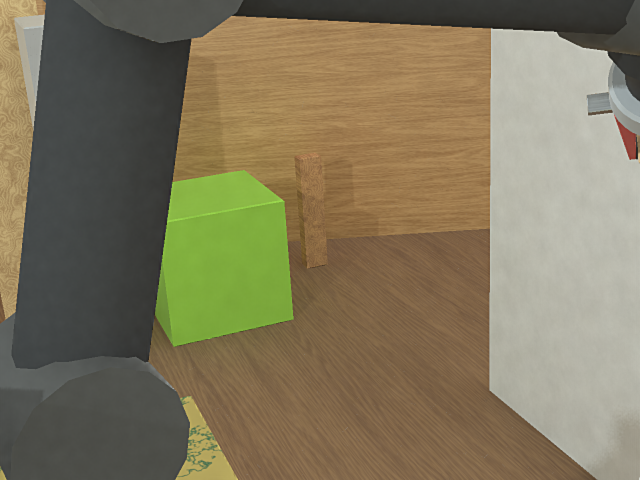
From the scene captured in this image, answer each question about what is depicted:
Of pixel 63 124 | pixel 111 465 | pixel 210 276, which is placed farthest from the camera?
pixel 210 276

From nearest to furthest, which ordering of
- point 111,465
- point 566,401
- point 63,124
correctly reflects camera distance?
point 63,124, point 111,465, point 566,401

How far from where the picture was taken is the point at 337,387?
2.445 meters

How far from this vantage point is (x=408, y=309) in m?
2.873

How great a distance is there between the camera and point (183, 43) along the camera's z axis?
49.8 cm

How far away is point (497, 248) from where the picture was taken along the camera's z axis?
2207 mm

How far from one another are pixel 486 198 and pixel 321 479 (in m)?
1.682

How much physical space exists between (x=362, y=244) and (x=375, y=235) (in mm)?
98

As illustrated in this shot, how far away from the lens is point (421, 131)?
3.367m

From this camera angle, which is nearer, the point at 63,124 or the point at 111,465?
the point at 63,124

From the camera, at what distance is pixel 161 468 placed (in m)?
0.533

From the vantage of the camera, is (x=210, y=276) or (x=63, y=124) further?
(x=210, y=276)

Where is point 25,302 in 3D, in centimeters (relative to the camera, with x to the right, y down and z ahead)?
(-16.4, 3.5, 51.4)

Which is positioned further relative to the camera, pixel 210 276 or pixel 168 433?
pixel 210 276

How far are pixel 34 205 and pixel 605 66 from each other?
56.34 inches

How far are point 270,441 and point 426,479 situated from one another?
0.402 metres

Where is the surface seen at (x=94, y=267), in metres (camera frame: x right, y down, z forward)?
(-0.122, 0.015, 0.498)

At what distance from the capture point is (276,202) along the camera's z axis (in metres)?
2.706

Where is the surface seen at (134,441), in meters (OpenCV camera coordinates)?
(-0.105, 0.114, 0.519)

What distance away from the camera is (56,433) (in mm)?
493

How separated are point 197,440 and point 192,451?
0.054 ft

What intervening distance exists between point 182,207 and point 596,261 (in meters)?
1.290

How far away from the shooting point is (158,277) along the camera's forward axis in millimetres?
542
